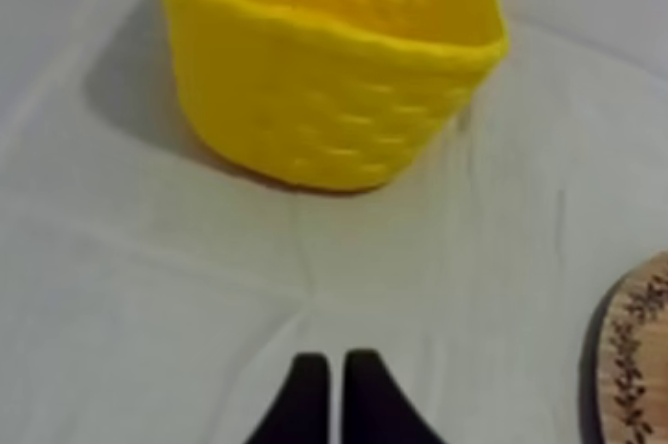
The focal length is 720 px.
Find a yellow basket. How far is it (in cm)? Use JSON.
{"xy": [336, 32], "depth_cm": 32.9}
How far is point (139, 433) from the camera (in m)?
0.298
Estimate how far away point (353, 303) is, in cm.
38.1
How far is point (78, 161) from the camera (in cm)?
40.7
